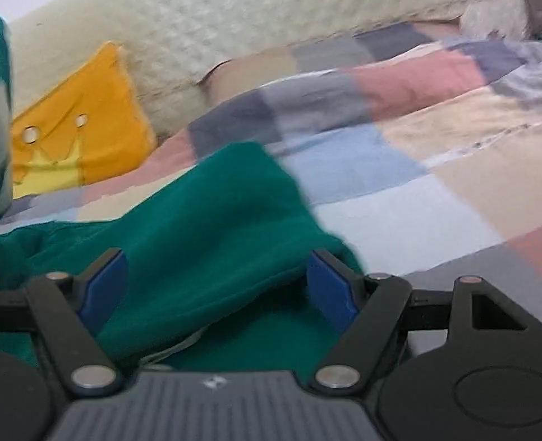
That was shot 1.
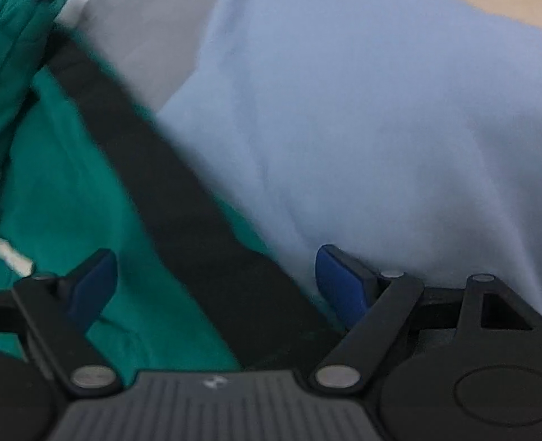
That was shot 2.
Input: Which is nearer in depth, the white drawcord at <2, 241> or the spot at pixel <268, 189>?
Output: the spot at pixel <268, 189>
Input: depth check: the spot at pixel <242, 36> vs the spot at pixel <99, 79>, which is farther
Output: the spot at pixel <99, 79>
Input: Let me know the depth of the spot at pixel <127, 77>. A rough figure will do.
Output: 0.25 m
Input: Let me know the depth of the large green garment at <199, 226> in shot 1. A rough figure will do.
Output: 0.35 m
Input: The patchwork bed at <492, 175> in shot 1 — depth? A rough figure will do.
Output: 0.47 m
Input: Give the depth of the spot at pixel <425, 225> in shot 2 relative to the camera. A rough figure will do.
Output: 0.13 m
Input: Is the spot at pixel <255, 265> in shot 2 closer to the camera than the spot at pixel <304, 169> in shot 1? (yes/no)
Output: yes
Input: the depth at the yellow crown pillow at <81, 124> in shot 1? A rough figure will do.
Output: 0.94 m
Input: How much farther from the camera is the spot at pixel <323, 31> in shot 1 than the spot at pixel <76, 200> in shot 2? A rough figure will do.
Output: 0.77 m
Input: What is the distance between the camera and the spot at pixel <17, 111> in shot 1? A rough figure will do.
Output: 1.06 m
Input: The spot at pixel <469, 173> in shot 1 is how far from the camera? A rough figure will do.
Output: 0.49 m
